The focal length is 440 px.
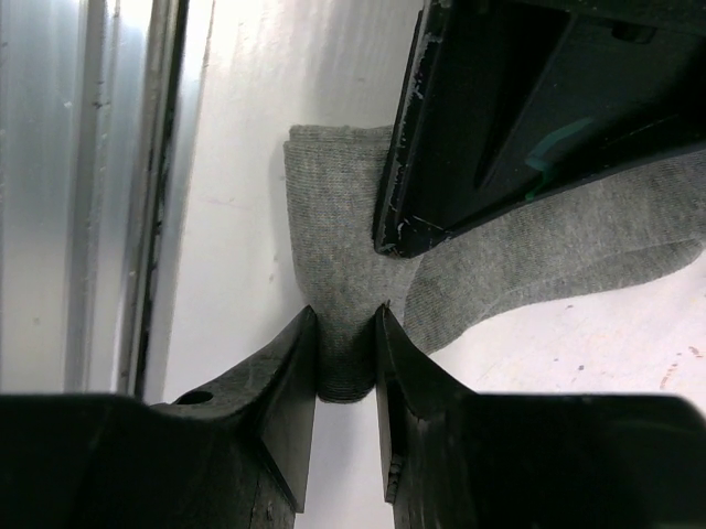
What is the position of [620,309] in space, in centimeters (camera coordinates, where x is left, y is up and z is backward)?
(-10.9, -2.0, -18.2)

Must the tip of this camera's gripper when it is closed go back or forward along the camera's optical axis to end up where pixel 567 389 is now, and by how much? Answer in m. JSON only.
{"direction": "forward", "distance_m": 0.042}

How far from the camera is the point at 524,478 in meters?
0.030

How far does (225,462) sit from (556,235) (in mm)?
146

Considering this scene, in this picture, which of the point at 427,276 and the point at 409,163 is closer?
the point at 409,163

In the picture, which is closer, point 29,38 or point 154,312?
point 29,38

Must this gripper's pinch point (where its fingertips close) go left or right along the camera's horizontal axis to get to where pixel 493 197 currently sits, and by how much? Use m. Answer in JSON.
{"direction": "right", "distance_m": 0.041}

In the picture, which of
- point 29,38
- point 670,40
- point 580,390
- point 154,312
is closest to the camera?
point 670,40

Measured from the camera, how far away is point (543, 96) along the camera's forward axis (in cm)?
9.5

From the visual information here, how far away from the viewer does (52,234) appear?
0.145 metres

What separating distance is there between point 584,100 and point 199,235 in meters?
0.124

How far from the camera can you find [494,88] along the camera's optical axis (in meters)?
0.094

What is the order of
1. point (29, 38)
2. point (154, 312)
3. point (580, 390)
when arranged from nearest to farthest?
point (29, 38) < point (154, 312) < point (580, 390)

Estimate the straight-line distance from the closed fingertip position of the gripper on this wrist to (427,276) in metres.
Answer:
0.034

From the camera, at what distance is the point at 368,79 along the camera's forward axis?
0.143 metres

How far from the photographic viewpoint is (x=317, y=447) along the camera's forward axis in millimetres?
185

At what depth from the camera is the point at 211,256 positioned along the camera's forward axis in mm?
155

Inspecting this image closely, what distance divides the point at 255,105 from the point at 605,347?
0.172 meters

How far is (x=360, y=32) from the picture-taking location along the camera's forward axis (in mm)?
139

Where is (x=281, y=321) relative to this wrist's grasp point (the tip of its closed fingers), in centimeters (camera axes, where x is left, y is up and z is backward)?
(2.5, -0.4, -1.6)

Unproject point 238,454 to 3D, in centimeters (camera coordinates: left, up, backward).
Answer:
(1.6, -2.4, -5.5)

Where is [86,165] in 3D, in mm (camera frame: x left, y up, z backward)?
(90, 31, -140)

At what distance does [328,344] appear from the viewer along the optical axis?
5.55 inches

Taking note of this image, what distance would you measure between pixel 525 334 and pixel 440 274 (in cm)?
5.1

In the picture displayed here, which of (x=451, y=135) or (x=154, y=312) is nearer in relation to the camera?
(x=451, y=135)

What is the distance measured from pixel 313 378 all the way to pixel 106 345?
0.083m

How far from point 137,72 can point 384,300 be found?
106 millimetres
